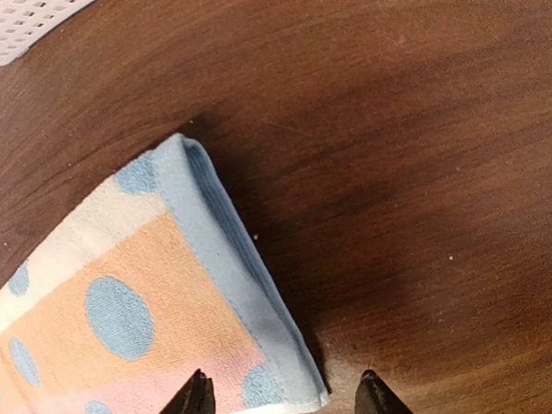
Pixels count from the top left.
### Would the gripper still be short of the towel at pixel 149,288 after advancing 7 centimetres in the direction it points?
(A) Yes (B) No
B

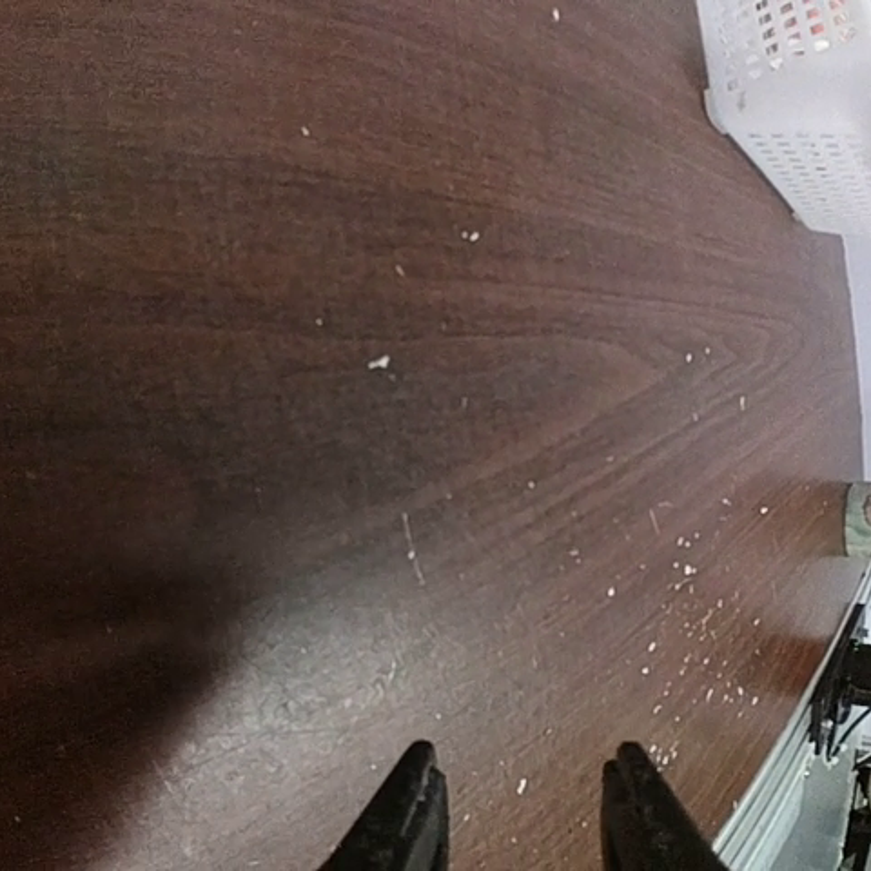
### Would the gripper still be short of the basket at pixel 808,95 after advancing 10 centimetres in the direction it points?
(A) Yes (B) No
A

